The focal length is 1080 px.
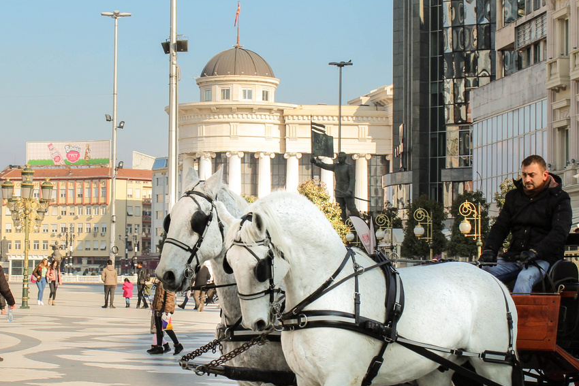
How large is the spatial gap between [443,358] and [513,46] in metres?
63.1

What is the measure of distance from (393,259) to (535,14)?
182 feet

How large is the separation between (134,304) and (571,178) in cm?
1962

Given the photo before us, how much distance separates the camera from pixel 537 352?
7976 mm

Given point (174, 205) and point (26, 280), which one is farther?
point (26, 280)

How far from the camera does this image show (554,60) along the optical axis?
49767 mm

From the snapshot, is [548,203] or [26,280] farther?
[26,280]

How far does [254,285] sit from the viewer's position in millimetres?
6314

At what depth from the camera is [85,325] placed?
2764 cm

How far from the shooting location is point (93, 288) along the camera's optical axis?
68555mm

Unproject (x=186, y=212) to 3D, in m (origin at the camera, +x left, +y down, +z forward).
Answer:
(0.69, 0.13, 7.23)

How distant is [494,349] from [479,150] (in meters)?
60.4

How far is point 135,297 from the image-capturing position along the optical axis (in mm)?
55528

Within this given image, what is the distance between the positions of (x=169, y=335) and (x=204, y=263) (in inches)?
492

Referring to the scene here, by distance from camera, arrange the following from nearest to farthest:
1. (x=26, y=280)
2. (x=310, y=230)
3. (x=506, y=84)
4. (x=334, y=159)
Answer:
(x=310, y=230) → (x=334, y=159) → (x=26, y=280) → (x=506, y=84)

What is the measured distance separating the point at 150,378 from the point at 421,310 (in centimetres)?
947

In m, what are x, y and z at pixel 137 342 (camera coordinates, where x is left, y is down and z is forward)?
(3.18, 3.15, 22.54)

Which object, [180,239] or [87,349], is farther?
[87,349]

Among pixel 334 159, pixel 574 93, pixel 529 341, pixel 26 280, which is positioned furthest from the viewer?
pixel 574 93

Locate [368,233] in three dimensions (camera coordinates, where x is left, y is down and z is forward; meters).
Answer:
(-0.81, 0.41, 11.08)

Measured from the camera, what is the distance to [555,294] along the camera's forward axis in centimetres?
763

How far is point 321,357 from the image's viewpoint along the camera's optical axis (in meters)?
6.21

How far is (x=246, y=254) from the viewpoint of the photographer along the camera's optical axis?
6.28 m
